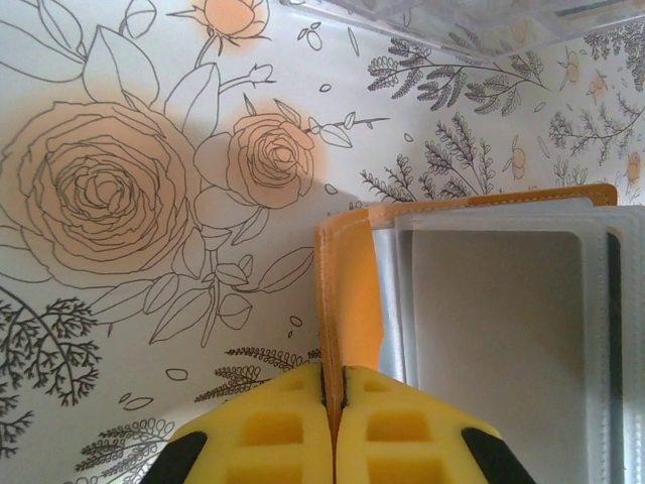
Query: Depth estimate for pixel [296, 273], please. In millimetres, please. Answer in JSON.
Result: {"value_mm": 114}
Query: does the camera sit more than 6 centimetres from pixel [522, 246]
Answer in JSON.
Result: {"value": true}
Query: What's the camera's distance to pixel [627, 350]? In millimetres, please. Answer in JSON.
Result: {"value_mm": 83}
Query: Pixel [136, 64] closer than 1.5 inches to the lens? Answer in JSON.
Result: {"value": false}
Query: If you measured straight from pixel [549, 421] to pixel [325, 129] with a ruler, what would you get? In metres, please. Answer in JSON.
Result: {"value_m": 0.098}
